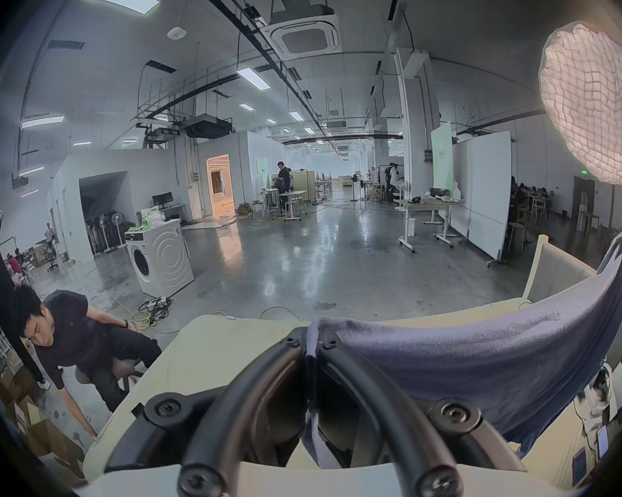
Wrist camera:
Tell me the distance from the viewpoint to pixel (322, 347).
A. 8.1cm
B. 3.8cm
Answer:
A. 8.1cm
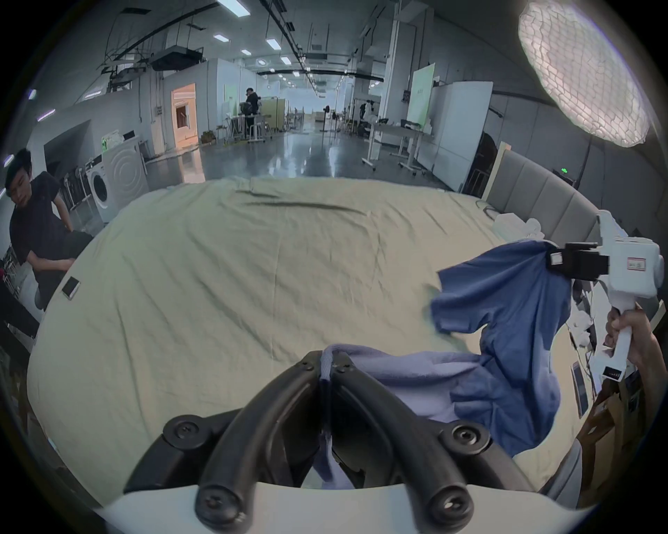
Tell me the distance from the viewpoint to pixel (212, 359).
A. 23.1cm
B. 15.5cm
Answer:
A. 23.1cm
